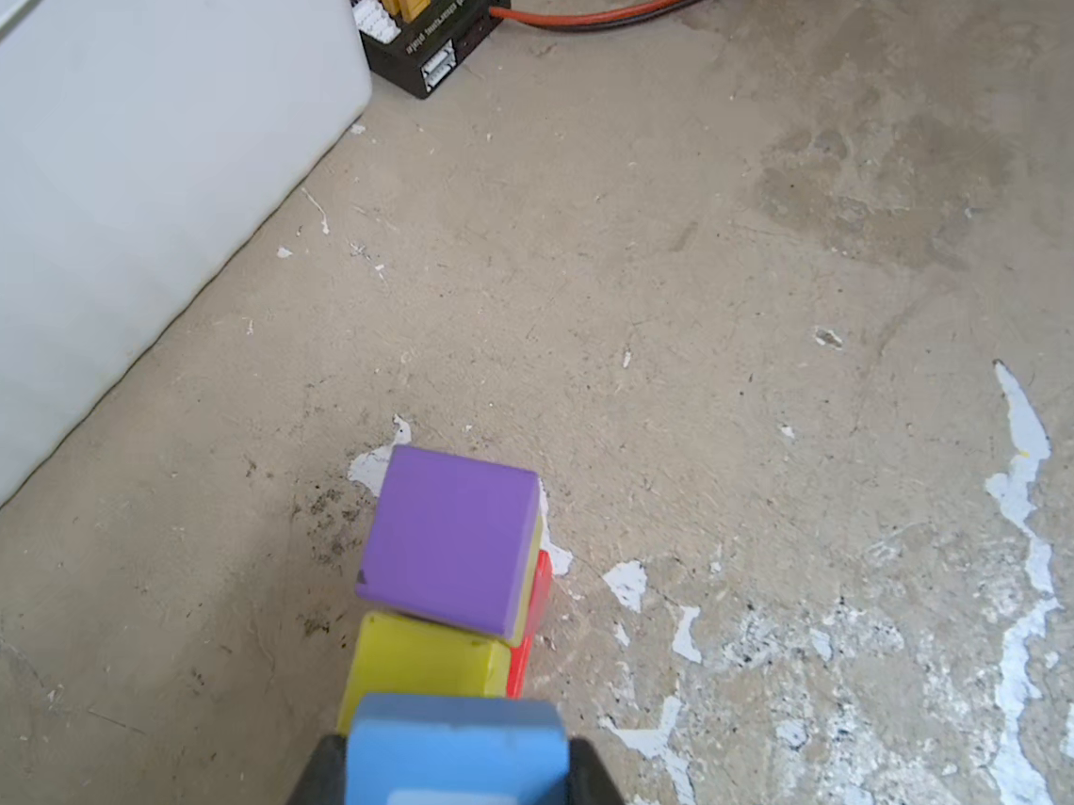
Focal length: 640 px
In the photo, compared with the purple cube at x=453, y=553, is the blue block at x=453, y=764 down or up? down
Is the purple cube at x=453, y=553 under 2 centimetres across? no
